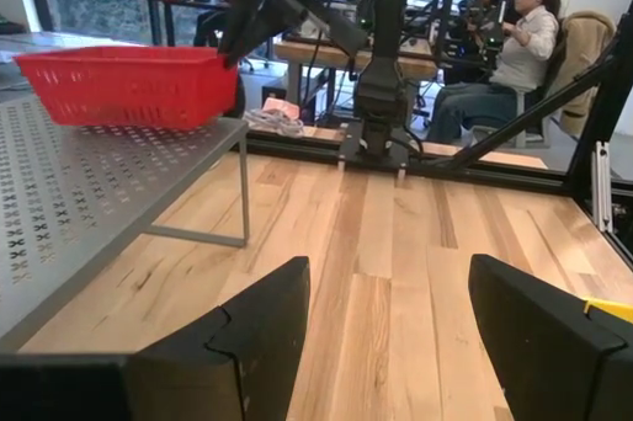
Image up/down needed from the gripper axis for the red basket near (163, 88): up
estimated depth of the red basket: 31 centimetres
sideways move to the red basket: left 17 centimetres
